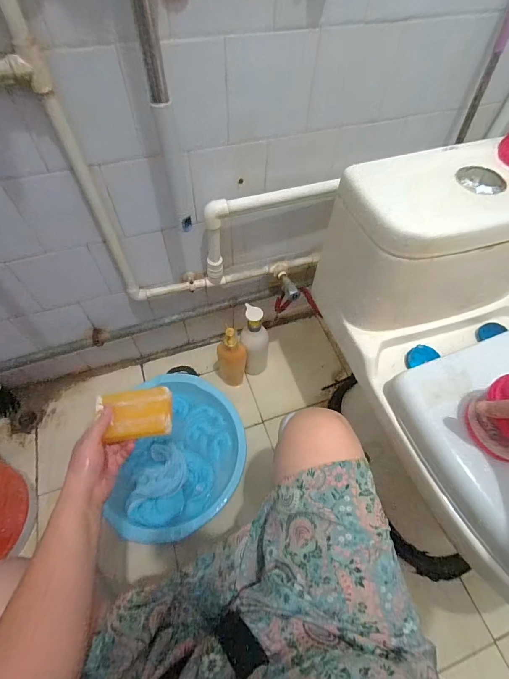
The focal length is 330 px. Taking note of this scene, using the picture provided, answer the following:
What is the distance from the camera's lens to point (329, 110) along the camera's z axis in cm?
60.5

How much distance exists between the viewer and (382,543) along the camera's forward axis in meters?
0.401

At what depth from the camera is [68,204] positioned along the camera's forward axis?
58.4cm

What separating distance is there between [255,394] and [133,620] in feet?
2.069

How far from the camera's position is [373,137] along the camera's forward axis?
661 millimetres

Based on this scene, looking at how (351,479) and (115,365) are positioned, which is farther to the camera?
(115,365)

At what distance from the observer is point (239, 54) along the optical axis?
49.7cm

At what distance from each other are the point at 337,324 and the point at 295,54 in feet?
1.477

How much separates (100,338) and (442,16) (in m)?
0.935

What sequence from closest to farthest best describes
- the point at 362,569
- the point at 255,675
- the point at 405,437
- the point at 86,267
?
the point at 255,675 → the point at 362,569 → the point at 405,437 → the point at 86,267

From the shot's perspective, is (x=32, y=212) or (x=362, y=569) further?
(x=32, y=212)

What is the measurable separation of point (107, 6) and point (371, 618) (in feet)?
2.596

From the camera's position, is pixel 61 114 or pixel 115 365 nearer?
pixel 61 114

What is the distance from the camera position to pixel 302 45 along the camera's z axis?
51.8cm

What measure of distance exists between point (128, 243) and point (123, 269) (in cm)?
6.1

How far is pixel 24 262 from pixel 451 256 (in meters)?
0.752

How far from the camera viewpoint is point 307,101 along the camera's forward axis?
1.917 ft

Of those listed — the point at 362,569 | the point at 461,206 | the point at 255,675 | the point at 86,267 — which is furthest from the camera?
the point at 86,267

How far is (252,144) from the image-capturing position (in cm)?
61.1

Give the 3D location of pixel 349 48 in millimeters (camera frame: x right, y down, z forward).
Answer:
(156, -476, 541)

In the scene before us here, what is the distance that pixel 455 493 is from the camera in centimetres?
45.4

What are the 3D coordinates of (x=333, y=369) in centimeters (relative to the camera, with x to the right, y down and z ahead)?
(24.8, 9.3, 103.5)

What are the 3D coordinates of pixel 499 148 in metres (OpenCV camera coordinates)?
(0.385, -0.300, 0.520)
